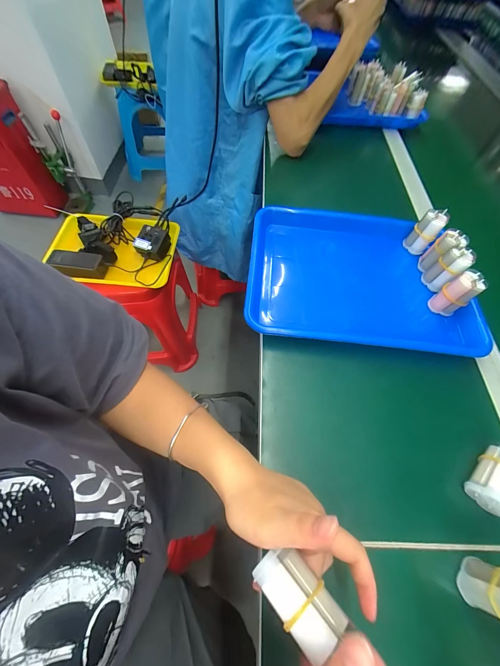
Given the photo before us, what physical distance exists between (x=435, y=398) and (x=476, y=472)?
0.081 meters

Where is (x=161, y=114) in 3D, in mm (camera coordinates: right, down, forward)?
(-412, -1016, 1211)

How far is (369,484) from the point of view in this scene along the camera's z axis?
0.926 feet

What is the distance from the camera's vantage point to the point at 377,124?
657mm

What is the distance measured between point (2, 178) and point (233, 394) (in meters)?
1.362

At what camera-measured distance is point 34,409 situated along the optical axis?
0.608 feet

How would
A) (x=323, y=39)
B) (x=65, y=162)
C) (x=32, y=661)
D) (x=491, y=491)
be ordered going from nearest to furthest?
1. (x=32, y=661)
2. (x=491, y=491)
3. (x=323, y=39)
4. (x=65, y=162)

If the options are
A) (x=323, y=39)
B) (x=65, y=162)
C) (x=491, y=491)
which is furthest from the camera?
(x=65, y=162)

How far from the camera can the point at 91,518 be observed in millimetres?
196

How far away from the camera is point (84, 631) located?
0.623 ft

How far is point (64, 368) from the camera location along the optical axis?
20.3 centimetres

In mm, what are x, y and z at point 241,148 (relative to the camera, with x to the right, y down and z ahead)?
(-22, -477, 673)

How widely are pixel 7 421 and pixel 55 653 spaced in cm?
16.4

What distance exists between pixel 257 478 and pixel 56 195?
1.520m

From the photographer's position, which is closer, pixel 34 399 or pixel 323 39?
pixel 34 399

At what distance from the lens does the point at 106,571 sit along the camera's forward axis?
207mm

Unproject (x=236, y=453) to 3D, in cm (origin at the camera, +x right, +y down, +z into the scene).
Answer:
(-1.3, 11.5, 24.8)

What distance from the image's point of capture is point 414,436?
302 mm

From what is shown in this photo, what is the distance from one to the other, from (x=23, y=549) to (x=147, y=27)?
4.338ft

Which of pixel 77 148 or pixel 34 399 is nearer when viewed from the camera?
pixel 34 399

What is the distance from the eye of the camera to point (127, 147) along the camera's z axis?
132.2cm

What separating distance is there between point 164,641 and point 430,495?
0.403 meters

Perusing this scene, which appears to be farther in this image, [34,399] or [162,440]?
[162,440]
